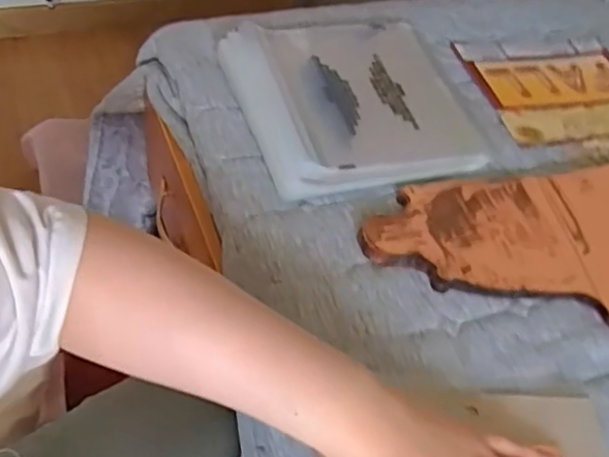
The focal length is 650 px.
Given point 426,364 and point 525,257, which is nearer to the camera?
point 426,364

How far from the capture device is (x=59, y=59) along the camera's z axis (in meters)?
1.58

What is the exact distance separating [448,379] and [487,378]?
2.9cm

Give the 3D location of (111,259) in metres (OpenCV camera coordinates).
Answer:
(-0.117, 0.018, 0.386)

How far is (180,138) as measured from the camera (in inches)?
23.58

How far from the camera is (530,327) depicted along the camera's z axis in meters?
0.51

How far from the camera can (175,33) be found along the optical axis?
665 mm

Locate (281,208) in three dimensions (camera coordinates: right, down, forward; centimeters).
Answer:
(-1.9, -1.7, 53.6)

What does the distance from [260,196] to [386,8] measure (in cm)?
31.7

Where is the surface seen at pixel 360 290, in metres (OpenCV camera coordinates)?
(0.042, 0.046, 0.501)

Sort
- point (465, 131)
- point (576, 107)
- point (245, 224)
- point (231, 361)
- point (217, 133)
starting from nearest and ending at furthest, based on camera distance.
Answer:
point (231, 361), point (245, 224), point (217, 133), point (465, 131), point (576, 107)

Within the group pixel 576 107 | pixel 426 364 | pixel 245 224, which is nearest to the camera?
pixel 426 364

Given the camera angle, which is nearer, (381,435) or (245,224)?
(381,435)

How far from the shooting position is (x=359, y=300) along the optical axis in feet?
1.62

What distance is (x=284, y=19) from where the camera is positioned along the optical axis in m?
0.70

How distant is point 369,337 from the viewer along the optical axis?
1.571 ft

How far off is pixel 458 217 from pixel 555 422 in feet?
0.57

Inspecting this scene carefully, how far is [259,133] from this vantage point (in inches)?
22.96

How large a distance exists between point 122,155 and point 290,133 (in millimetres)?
302

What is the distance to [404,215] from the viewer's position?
1.793ft

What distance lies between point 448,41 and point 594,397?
42.4 cm

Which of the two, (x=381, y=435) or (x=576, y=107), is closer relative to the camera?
(x=381, y=435)

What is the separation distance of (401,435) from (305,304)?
0.14m
